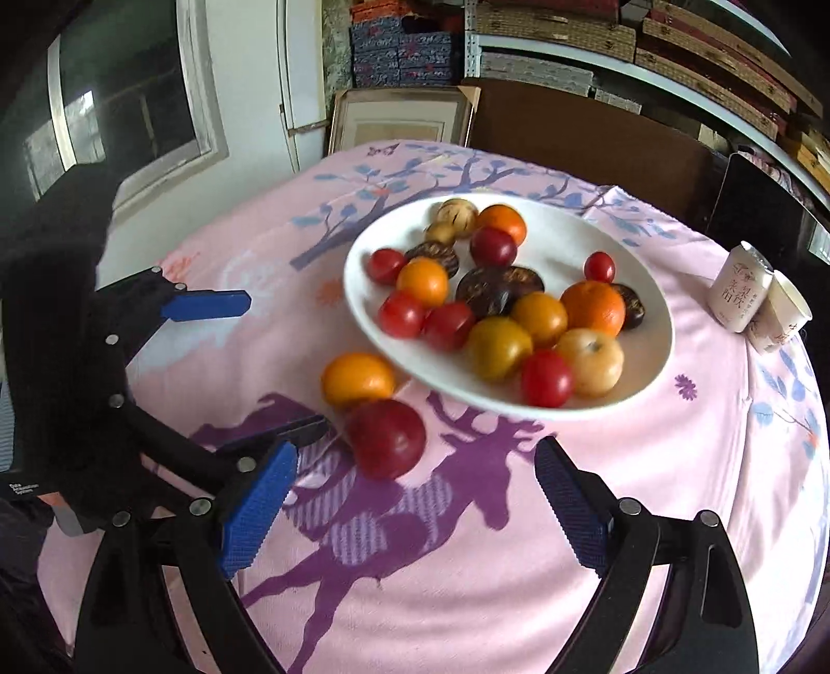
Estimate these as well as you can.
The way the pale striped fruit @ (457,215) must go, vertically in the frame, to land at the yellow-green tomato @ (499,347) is down.
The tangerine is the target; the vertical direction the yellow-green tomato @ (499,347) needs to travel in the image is up.
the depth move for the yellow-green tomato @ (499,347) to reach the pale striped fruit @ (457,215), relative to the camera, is farther
